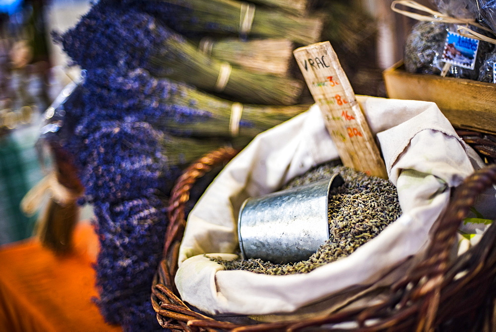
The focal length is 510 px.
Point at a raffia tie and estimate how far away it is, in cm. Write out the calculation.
Position in the image: (53, 192)
Opposite edges: (21, 202), (81, 193)
Size in the image = √((81 − 21)² + (202 − 193)²) = 61 px
Actual size ≈ 10.5 cm
Depth = focal length × actual size / size in the image = 510 × 10.5 / 61 = 87.8 cm
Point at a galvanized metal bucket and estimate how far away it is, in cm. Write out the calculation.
Position in the image: (286, 222)
Opposite edges: (240, 248), (343, 181)
Size in the image = √((343 − 240)² + (248 − 181)²) = 123 px
Actual size ≈ 12.5 cm
Depth = focal length × actual size / size in the image = 510 × 12.5 / 123 = 51.8 cm
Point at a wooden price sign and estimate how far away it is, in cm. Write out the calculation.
Position in the image: (340, 108)
Opposite edges: (309, 45), (374, 175)
Size in the image = √((374 − 309)² + (175 − 45)²) = 145 px
Actual size ≈ 15.8 cm
Depth = focal length × actual size / size in the image = 510 × 15.8 / 145 = 55.6 cm
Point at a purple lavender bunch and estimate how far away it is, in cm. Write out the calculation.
Position in the image: (141, 96)
Opposite edges: (85, 82), (211, 114)
Size in the image = √((211 − 85)² + (114 − 82)²) = 130 px
Actual size ≈ 17.7 cm
Depth = focal length × actual size / size in the image = 510 × 17.7 / 130 = 69.4 cm
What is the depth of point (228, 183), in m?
0.62
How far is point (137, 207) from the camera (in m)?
0.66
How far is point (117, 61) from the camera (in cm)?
70.4
